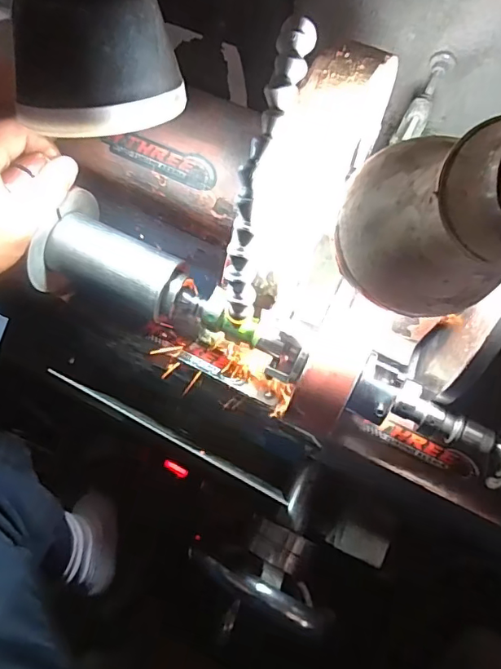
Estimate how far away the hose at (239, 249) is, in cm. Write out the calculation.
Endpoints: (300, 16), (229, 318)
Real size ≈ 15.8 cm
Size in the image = √((300 - 229)² + (318 - 16)²) = 310 px
Focal length ≈ 500 px
Depth = focal length × real size / size in the image = 500 × 15.8 / 310 = 25.5 cm
